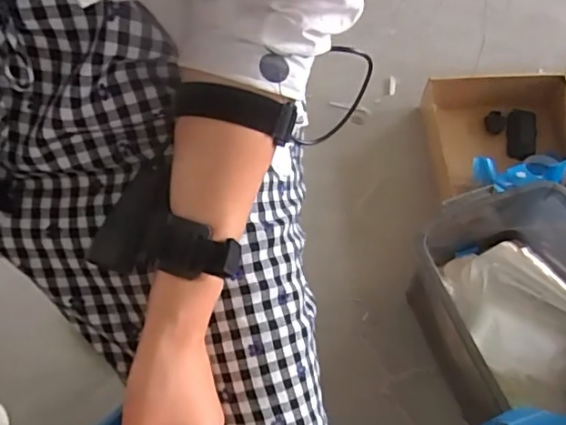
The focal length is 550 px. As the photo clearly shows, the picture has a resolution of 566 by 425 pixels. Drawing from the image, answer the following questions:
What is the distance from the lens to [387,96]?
3.681 ft

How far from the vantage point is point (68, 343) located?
90.3cm

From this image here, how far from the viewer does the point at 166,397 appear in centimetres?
32.9

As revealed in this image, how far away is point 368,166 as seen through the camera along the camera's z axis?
41.93 inches

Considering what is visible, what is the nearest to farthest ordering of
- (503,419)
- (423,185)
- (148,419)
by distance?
(148,419) < (503,419) < (423,185)

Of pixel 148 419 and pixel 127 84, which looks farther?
pixel 127 84

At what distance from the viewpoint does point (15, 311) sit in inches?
34.44

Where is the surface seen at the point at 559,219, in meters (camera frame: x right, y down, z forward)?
(0.402, 0.011, 0.788)

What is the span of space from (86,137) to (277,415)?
0.774ft

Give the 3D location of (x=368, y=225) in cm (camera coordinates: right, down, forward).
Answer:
(16.0, 2.5, 101.8)

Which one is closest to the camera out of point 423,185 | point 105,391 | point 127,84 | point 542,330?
point 127,84

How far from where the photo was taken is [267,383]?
390 mm

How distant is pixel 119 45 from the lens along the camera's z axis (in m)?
0.349

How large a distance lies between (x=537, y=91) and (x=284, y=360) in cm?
92.1

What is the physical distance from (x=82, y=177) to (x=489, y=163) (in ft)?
2.507

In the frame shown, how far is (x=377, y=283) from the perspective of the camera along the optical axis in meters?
0.934

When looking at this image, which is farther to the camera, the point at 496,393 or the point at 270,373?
the point at 496,393

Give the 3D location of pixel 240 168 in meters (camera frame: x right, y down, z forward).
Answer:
(-0.026, -0.026, 0.346)

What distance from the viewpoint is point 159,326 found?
335mm

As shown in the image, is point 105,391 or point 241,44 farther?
point 105,391

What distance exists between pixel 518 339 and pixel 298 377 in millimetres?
505

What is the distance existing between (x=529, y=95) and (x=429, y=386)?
0.620 meters

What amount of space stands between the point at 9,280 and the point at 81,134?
0.600 meters
